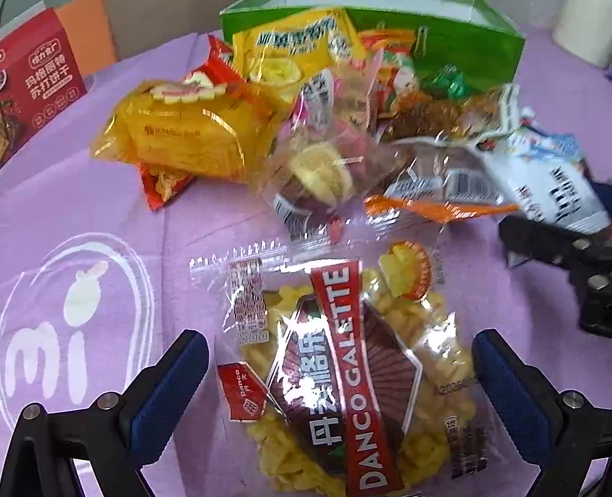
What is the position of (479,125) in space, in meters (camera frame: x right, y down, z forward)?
(0.097, -0.070, 0.153)

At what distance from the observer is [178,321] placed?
0.144m

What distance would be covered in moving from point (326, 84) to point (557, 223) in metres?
0.146

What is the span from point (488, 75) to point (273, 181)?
23.3 centimetres

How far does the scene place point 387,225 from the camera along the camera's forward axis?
12.8 cm

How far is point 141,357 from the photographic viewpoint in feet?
0.442

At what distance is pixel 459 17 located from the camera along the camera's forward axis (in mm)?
329

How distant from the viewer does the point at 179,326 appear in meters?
0.143

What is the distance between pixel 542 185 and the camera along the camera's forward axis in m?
0.127

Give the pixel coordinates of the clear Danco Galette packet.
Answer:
[338,374]

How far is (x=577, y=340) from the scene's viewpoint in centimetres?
11.5

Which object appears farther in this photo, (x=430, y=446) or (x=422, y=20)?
(x=422, y=20)

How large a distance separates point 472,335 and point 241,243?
0.123m

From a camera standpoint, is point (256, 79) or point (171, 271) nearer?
point (171, 271)

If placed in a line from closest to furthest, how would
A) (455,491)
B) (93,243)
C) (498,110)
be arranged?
(455,491), (498,110), (93,243)

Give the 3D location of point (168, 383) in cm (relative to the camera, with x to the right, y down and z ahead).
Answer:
(-4.2, 4.0, 8.4)

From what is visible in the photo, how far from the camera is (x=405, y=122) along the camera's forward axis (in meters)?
0.176

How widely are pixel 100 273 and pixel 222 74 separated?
153 mm
